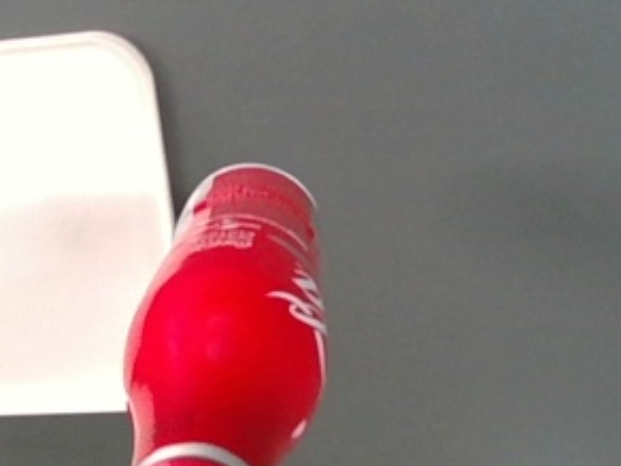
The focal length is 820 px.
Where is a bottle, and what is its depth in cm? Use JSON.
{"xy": [228, 328], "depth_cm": 18.7}
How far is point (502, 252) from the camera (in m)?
0.526
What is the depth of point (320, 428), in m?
0.589
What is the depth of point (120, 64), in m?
0.503
